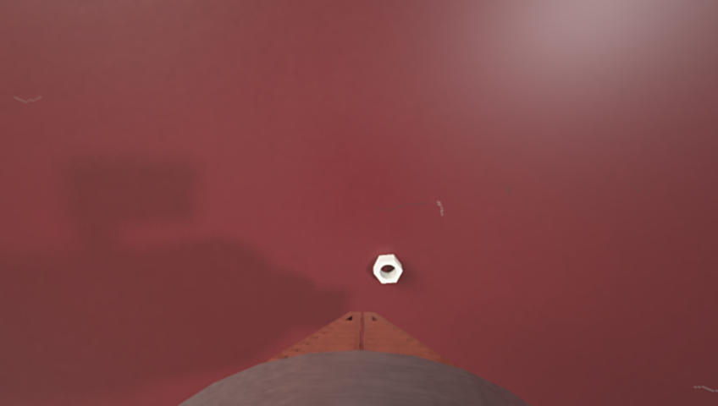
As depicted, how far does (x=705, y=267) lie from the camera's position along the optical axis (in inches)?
5.05

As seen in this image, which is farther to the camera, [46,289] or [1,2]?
[46,289]

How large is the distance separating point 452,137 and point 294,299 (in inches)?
3.64

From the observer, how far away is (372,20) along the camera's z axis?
0.104 m

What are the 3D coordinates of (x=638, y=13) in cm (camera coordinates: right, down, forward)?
(8.8, -6.0, 10.1)

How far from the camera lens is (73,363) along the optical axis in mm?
154

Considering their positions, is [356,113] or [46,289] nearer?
[356,113]

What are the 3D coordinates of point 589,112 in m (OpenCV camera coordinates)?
(0.079, -0.031, 0.111)

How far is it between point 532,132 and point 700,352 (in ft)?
0.423

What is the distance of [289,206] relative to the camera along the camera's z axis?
0.412 feet

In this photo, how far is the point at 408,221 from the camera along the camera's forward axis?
12.6 cm

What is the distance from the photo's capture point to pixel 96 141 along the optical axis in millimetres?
120

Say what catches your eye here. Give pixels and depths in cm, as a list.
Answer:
- nut (389, 276): 13.1 cm

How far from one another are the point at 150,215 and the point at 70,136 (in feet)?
0.127

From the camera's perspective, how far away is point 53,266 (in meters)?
0.137

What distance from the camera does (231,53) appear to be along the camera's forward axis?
109 mm

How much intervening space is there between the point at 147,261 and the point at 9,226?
0.185 feet

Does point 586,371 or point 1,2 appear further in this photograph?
point 586,371
